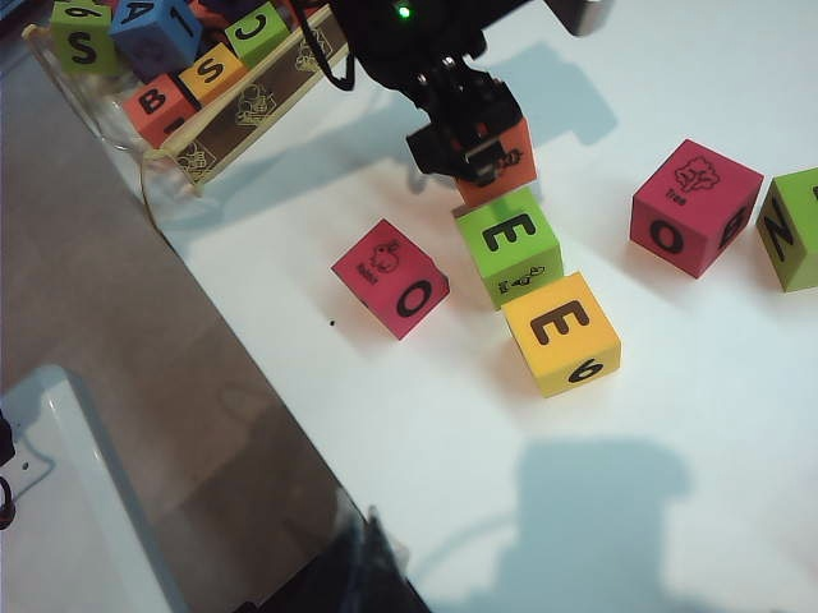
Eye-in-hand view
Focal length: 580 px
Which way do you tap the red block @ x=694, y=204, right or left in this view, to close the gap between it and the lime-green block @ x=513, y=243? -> left
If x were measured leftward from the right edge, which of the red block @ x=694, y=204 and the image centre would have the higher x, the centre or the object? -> the centre
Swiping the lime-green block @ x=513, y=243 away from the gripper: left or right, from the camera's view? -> right
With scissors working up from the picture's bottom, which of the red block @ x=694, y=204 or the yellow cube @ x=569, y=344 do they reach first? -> the yellow cube
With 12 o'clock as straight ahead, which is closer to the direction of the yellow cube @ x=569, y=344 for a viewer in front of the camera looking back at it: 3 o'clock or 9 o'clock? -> 9 o'clock
